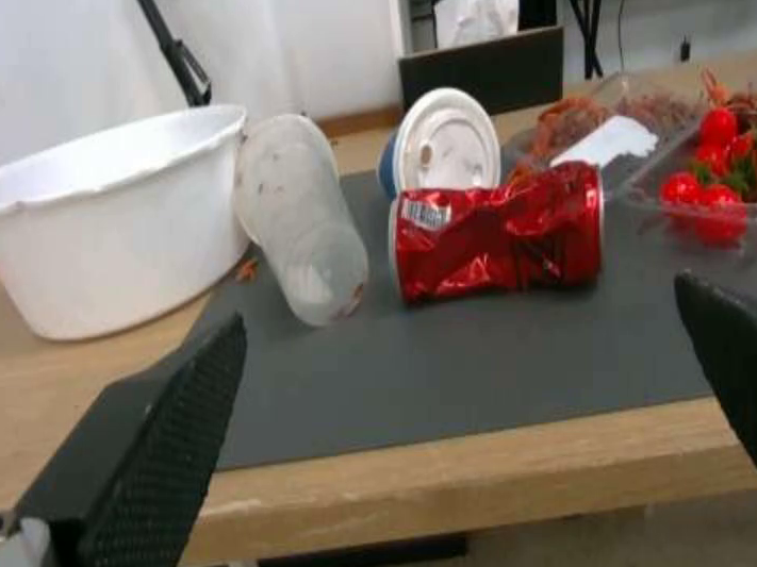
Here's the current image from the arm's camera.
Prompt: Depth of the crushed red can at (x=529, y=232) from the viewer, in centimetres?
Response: About 32.3 centimetres from the camera.

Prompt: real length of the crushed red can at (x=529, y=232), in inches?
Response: Looks like 5.1 inches.

